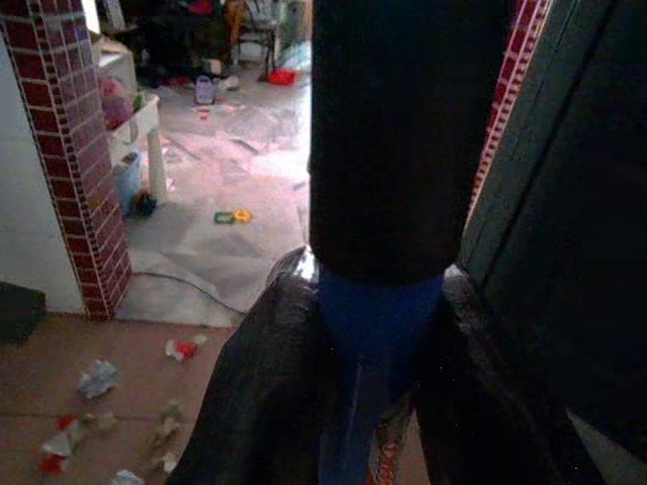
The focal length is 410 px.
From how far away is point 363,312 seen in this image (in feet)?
0.207

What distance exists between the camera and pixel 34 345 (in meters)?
1.002

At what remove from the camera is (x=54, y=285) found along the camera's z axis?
1038mm

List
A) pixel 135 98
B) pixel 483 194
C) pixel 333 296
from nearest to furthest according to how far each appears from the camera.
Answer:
1. pixel 333 296
2. pixel 483 194
3. pixel 135 98

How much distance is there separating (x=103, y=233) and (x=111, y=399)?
38.2 cm

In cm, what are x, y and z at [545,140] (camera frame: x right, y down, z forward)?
(46.4, -20.4, 86.4)

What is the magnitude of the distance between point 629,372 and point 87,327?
1.281 meters

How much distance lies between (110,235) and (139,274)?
24.5 centimetres

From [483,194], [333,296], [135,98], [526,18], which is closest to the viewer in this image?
[333,296]

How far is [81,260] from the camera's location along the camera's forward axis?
0.976 m

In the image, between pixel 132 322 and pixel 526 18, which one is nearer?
pixel 526 18

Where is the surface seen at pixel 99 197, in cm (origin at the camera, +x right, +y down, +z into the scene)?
(-52.5, -9.5, 96.3)

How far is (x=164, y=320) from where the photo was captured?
111.7 cm

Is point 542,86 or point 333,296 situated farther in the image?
point 542,86

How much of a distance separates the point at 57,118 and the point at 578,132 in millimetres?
1014

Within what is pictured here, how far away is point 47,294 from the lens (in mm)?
1056

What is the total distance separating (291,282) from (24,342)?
1.205 metres

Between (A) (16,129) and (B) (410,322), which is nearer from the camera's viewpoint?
(B) (410,322)

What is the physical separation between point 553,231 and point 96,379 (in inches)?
42.21

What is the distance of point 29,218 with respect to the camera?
0.926m

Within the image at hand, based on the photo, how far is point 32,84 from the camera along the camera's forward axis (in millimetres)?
752

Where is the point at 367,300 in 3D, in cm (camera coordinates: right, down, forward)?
(0.6, 0.9, 6.2)

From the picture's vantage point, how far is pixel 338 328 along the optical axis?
0.218 ft
